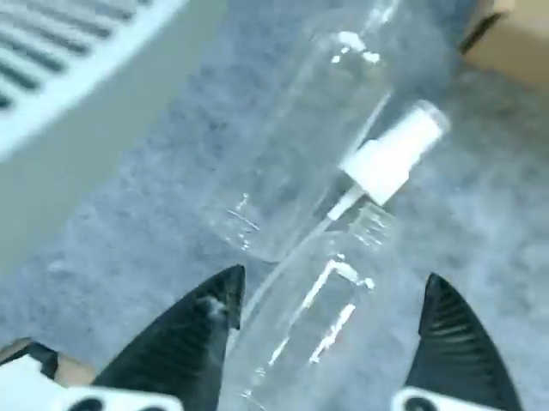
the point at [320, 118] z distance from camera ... 17 centimeters
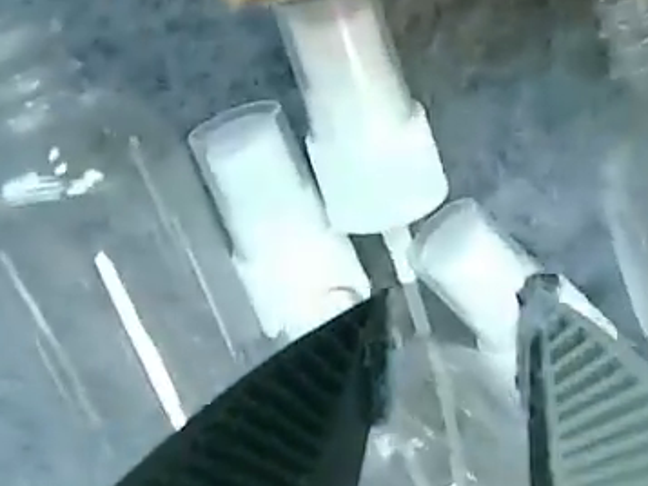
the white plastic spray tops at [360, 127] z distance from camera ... 14 centimeters
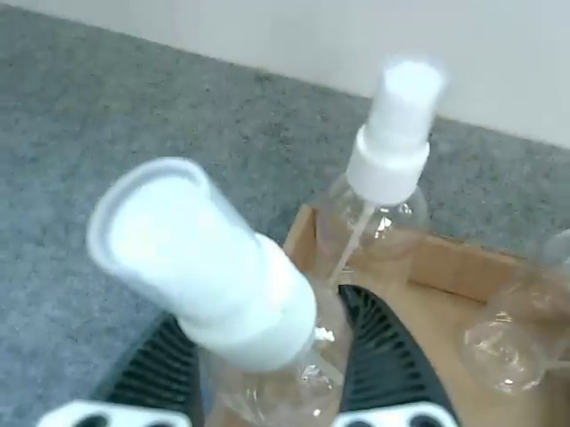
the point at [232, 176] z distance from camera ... 27 centimeters
